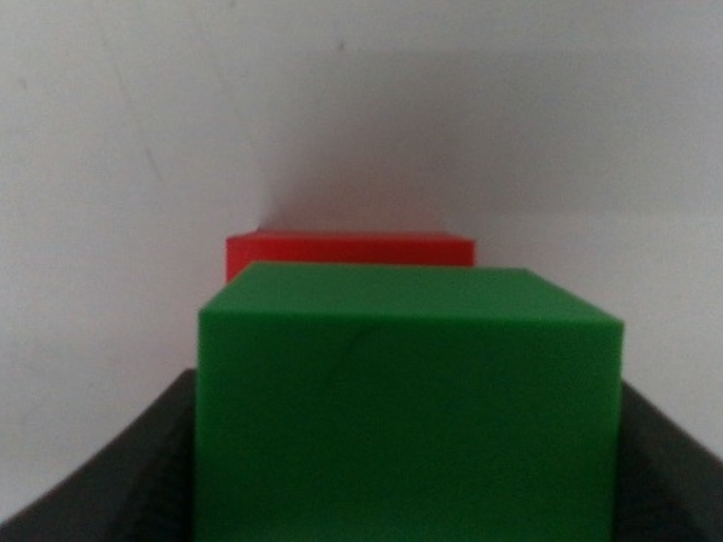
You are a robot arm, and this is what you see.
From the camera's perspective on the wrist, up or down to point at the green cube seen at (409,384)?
Up
